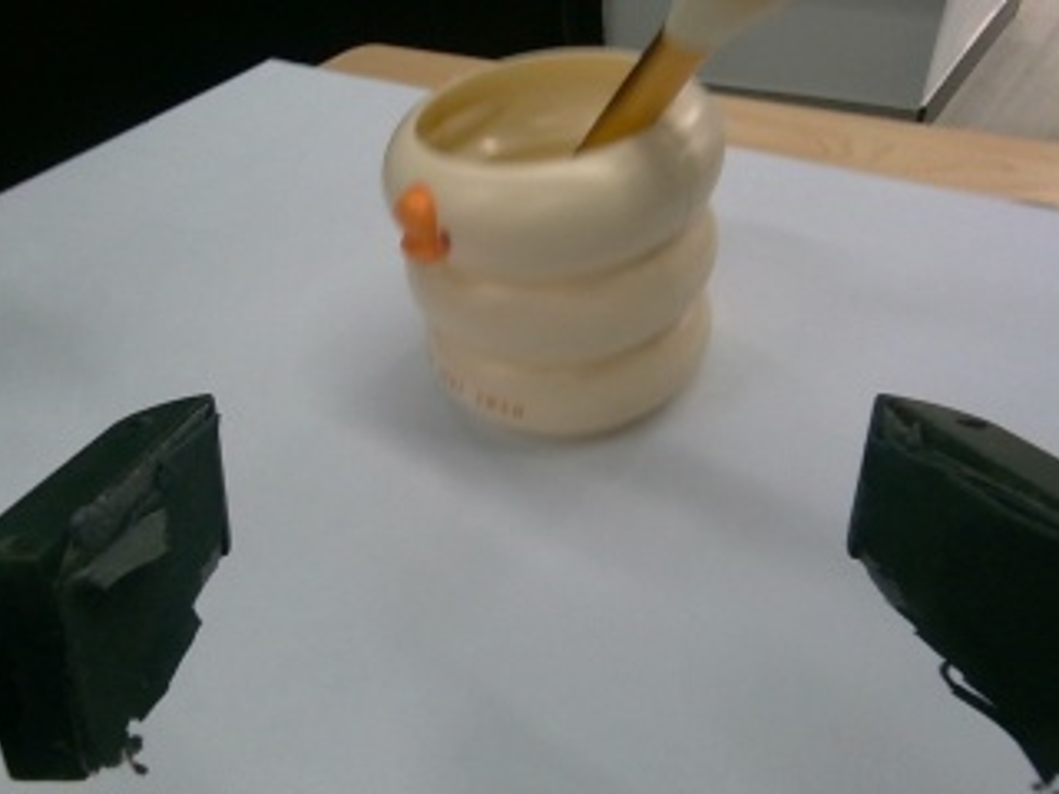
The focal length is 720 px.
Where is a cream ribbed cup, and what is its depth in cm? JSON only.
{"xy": [557, 266], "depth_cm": 19.3}
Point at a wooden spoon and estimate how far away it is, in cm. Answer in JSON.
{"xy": [653, 64], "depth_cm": 17.2}
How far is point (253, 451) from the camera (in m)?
0.272
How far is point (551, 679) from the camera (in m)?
0.191
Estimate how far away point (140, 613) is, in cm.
7.2
